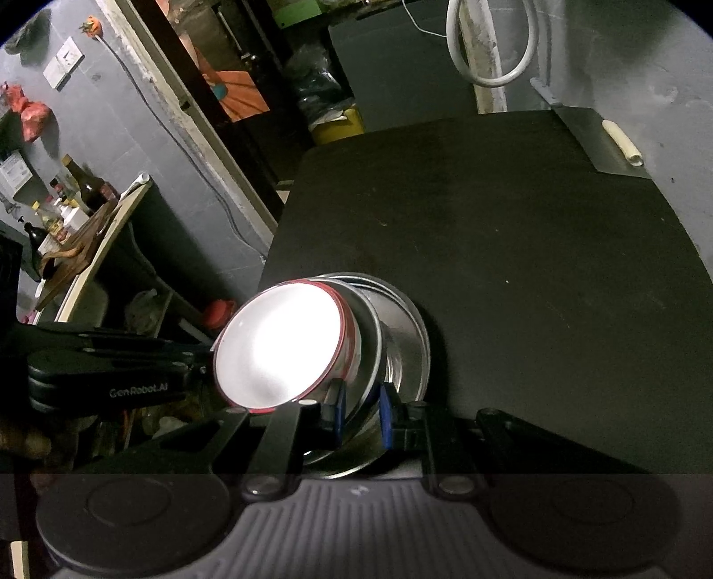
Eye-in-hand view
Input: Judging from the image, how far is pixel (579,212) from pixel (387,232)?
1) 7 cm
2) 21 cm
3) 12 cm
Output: 2
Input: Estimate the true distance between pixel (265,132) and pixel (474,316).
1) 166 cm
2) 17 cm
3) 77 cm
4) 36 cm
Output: 1
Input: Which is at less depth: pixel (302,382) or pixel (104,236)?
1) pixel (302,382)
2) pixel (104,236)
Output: 1
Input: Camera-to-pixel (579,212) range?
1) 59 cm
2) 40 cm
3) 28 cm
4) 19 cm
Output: 3
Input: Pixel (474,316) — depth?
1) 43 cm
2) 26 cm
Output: 2
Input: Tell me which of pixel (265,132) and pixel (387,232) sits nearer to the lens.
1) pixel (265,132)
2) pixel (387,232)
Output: 2
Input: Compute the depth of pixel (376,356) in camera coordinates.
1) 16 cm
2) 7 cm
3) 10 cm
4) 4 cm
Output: 1
